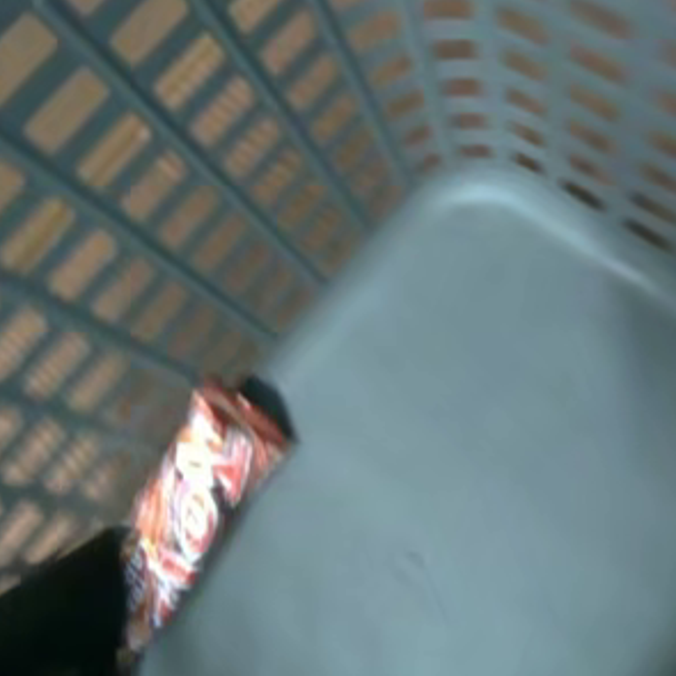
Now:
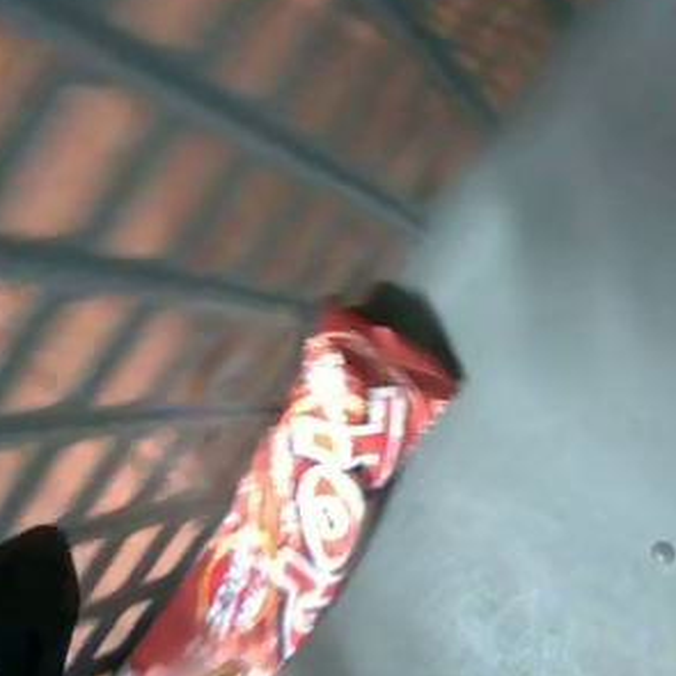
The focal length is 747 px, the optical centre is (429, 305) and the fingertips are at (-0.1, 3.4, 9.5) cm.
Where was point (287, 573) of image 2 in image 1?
[165, 564]
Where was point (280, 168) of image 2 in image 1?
[182, 283]
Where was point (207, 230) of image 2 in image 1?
[141, 311]
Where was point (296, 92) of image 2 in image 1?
[197, 248]
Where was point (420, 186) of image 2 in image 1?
[274, 316]
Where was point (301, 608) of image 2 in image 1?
[172, 590]
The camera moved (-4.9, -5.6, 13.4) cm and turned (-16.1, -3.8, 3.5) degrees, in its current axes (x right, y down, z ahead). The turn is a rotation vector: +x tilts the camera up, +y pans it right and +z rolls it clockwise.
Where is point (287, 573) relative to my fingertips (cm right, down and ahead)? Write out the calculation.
Match in image 1: (165, 564)
Lens distortion: small
Without the rotation = (165, 564) rotated by (16.1, 3.8, -3.5) degrees = (242, 354)
Disparity in y = 354 - 573 = -219 px
Pixels from centre = 354 - 305 = 49 px
Depth = (focal length * move down - pixels from centre * move ahead) / disparity = (747 * (-5.6) - 49 * 13.4) / (-219) = (-4183.2 - 656.6) / (-219) = -4839.8 / (-219) = 22.1 cm
Right of the camera = (x - centre x) * depth / focal length = (287 - 429) * 22.1 / 747 = -4.2 cm
Down from the camera = (y - centre y) * depth / focal length = (573 - 305) * 22.1 / 747 = 7.9 cm
From the fingertips = (right, down, depth) - fingertips = (-4.2, 7.9, 22.1) - (-0.1, 3.4, 9.5) = (-4.1, 4.5, 12.6) cm
Between the fingers? no
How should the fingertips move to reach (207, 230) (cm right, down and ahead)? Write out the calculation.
Match in image 1: (141, 311)
Lens distortion: small
Without the rotation = (141, 311) rotated by (16.1, 3.8, -3.5) degrees = (182, 115)
Disparity in y = 115 - 230 = -115 px
Pixels from centre = 115 - 305 = -190 px
Depth = (focal length * move down - pixels from centre * move ahead) / disparity = (747 * (-5.6) - (-190) * 13.4) / (-115) = (-4183.2 - (-2546)) / (-115) = -1637.2 / (-115) = 14.2 cm
Right of the camera = (x - centre x) * depth / focal length = (207 - 429) * 14.2 / 747 = -4.2 cm
Down from the camera = (y - centre y) * depth / focal length = (230 - 305) * 14.2 / 747 = -1.4 cm
From the fingertips = (right, down, depth) - fingertips = (-4.2, -1.4, 14.2) - (-0.1, 3.4, 9.5) = (-4.1, -4.8, 4.7) cm
Between the fingers? no
